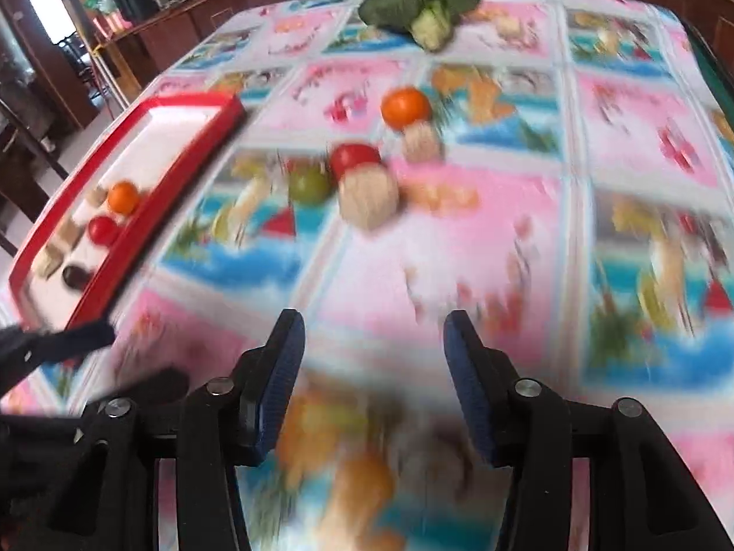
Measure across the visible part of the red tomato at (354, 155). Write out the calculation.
Physical size ≈ 3.2 cm
Edge pixels: (329, 167), (375, 147)
Apparent size = √((375 − 329)² + (167 − 147)²) = 50 px
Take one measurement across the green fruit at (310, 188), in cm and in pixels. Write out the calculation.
Physical size ≈ 2.5 cm
Edge pixels: (309, 166), (311, 206)
Apparent size = √((311 − 309)² + (206 − 166)²) = 40 px
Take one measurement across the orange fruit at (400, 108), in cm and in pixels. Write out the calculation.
Physical size ≈ 3.5 cm
Edge pixels: (382, 116), (427, 98)
Apparent size = √((427 − 382)² + (116 − 98)²) = 48 px
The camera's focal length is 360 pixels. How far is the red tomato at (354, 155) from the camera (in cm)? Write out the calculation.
Distance from the camera = focal length × physical size ÷ apparent size = 360 × 3.2 ÷ 50 = 23.0 cm
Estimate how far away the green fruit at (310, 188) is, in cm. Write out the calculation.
Distance from the camera = focal length × physical size ÷ apparent size = 360 × 2.5 ÷ 40 = 22.5 cm
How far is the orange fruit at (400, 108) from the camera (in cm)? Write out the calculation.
Distance from the camera = focal length × physical size ÷ apparent size = 360 × 3.5 ÷ 48 = 26.2 cm
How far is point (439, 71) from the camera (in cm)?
31.2
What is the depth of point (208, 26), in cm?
125.4
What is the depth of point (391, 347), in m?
0.17
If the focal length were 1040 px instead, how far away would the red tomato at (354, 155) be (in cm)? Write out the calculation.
Distance from the camera = focal length × physical size ÷ apparent size = 1040 × 3.2 ÷ 50 = 66.6 cm
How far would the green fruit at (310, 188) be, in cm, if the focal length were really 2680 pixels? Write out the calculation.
Distance from the camera = focal length × physical size ÷ apparent size = 2680 × 2.5 ÷ 40 = 167.5 cm
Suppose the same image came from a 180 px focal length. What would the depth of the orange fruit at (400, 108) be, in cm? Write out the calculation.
Distance from the camera = focal length × physical size ÷ apparent size = 180 × 3.5 ÷ 48 = 13.1 cm
